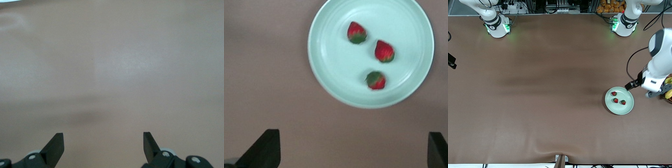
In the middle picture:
Relative to where the hand is now, is the plate near 410,19 left or right?
Right.
I'd like to know the vertical offset, gripper frame, from my fingers' line to the plate near 410,19. Measure in m.
Up by 0.092 metres.
